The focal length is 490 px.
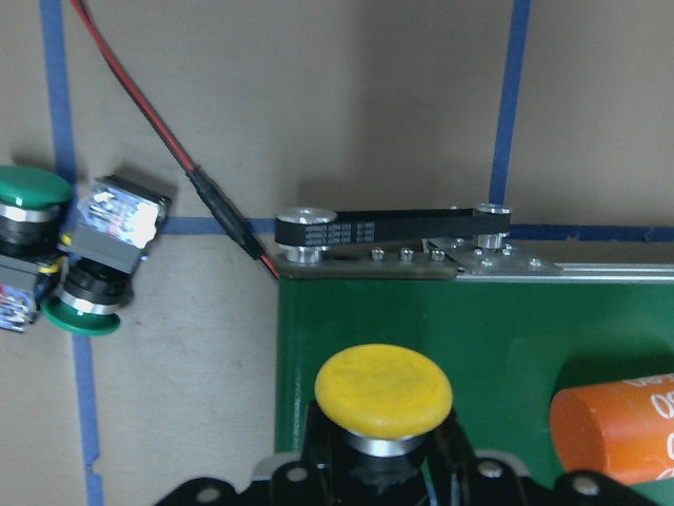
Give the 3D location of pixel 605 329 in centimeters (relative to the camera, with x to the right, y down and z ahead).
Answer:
(13.0, 3.7, 24.0)

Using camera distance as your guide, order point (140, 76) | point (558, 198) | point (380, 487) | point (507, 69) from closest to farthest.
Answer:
1. point (380, 487)
2. point (140, 76)
3. point (507, 69)
4. point (558, 198)

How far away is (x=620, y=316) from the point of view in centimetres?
23.9

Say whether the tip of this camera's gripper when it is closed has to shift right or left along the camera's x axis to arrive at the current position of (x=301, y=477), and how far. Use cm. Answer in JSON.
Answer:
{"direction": "left", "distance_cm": 2.1}

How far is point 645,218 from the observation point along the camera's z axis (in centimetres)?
30.8

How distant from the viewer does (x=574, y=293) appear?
0.23 metres

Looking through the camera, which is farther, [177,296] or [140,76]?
[177,296]

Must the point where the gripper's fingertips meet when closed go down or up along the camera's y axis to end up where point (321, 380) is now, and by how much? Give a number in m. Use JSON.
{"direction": "up", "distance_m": 0.020}

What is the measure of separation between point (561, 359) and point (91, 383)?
262mm

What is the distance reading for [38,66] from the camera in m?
0.24

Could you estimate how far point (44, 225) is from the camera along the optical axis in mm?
240

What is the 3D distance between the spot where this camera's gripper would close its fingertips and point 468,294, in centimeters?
8.9

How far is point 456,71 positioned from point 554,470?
0.22m

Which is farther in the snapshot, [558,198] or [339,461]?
[558,198]

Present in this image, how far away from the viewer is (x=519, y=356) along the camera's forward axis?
0.24 meters

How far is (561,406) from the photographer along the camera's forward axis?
234 millimetres

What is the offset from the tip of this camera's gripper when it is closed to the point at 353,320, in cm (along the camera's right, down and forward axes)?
(-0.6, -2.8, 6.0)

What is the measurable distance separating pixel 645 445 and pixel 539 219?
137 millimetres

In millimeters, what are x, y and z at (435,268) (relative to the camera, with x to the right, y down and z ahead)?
(43, 6, 221)

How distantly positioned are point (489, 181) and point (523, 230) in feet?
0.13

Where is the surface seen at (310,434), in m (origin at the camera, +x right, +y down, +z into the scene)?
(-0.008, 0.050, 0.135)

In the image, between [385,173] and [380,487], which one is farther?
[385,173]

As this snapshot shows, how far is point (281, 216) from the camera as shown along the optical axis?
21.1 centimetres

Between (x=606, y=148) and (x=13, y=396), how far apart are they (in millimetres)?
380

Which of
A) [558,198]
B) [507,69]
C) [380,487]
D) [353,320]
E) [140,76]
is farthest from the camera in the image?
[558,198]

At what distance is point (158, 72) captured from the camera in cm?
24.9

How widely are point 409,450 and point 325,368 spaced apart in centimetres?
3.4
